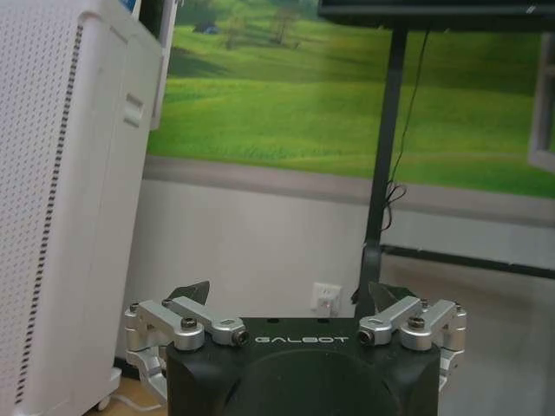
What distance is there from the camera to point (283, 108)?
110.6 centimetres

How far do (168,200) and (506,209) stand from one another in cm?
104.7

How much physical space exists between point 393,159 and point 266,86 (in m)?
0.473

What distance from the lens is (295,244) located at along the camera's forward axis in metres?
1.077

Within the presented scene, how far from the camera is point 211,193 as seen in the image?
1.136m

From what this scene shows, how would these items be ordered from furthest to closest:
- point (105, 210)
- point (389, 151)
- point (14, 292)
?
point (389, 151)
point (105, 210)
point (14, 292)

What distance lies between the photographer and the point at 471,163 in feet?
3.252

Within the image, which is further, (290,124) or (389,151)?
(290,124)

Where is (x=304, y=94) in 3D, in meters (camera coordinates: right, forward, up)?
(0.103, 1.095, 0.371)

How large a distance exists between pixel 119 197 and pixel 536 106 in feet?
3.898

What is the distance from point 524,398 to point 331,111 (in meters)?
0.993

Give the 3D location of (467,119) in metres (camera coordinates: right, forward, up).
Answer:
(0.578, 0.999, 0.268)

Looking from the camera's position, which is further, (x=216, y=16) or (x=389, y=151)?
(x=216, y=16)

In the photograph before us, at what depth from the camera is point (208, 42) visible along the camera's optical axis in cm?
116.6

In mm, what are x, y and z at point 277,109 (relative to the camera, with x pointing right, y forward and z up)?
(14, 1109, 327)

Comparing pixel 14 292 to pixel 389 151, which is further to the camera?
pixel 389 151

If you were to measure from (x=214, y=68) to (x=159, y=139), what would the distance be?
1.019ft

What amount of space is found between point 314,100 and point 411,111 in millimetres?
300

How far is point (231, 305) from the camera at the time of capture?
1.106 m

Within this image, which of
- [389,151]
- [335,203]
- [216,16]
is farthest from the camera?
[216,16]

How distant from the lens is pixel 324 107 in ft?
3.546

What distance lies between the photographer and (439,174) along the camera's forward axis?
1.006 meters

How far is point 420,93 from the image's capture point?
102.9cm
